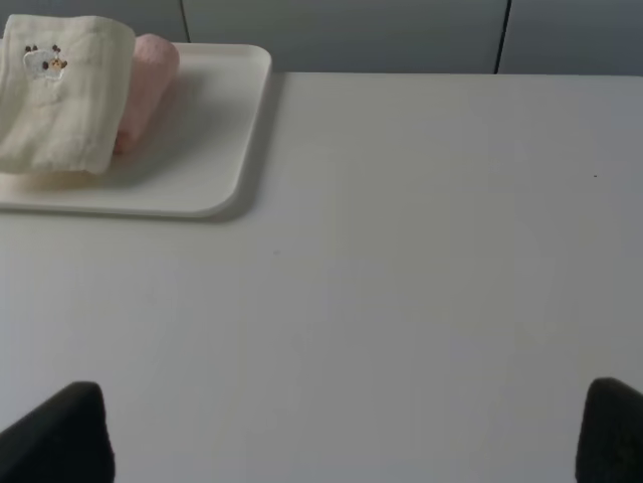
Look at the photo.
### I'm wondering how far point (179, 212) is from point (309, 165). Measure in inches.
5

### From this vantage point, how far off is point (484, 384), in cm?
40

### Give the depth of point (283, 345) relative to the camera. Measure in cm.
42

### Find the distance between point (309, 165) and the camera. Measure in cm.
53

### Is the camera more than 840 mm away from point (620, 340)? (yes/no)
No.

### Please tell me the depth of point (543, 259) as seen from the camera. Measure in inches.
18

